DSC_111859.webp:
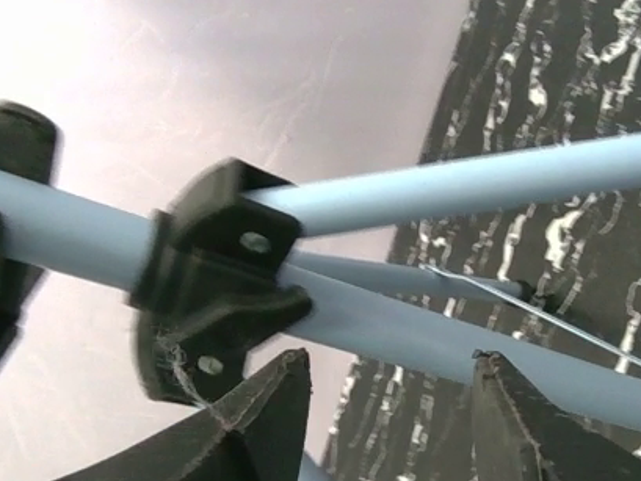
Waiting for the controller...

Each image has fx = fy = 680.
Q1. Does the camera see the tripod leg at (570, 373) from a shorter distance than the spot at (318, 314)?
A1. No

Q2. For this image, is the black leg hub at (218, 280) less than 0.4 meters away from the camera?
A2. Yes

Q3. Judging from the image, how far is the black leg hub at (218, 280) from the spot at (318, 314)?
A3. 0.03 meters

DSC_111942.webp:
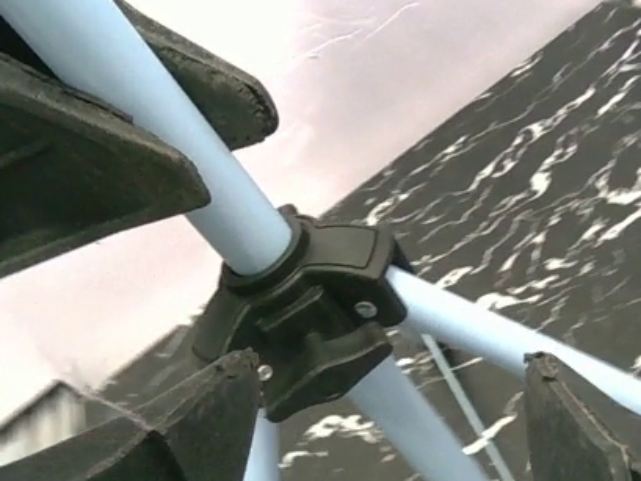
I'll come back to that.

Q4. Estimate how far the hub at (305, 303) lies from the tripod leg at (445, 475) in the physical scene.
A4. 0.11 meters

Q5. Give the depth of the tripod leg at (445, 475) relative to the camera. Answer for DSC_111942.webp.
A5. 0.24 meters

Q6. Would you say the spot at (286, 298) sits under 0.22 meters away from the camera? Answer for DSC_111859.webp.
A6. Yes

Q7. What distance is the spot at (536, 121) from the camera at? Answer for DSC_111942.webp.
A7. 0.63 meters

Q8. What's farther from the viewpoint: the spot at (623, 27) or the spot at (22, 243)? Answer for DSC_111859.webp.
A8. The spot at (623, 27)

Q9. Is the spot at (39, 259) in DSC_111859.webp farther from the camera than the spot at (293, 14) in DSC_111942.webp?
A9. No

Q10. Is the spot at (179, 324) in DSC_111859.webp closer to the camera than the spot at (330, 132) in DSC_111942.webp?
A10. Yes

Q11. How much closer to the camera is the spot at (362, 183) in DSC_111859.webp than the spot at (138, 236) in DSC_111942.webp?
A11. 0.54 meters

